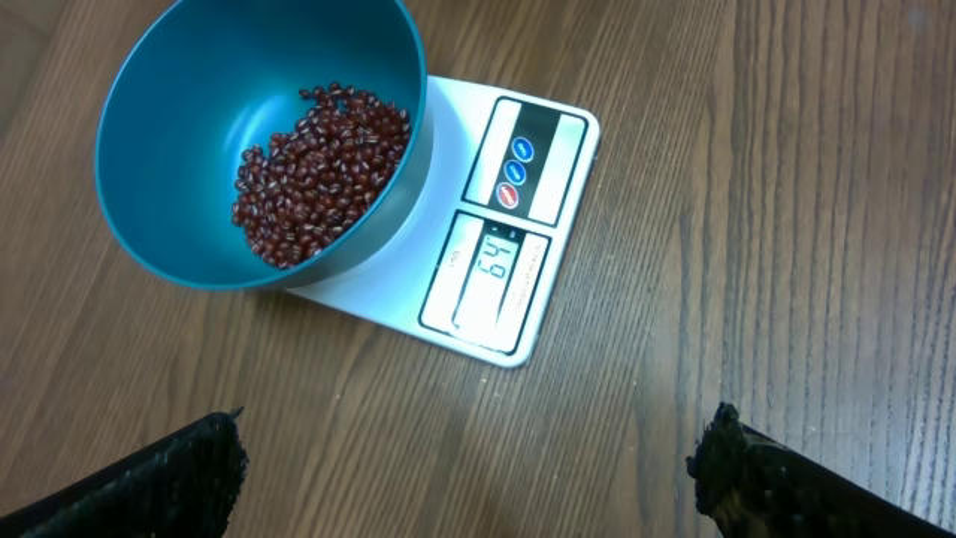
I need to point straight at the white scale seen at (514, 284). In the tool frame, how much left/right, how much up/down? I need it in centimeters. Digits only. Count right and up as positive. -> [+2, -5]
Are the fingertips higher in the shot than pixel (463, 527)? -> yes
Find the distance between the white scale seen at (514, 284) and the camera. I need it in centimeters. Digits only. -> 26
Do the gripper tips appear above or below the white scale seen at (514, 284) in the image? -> below
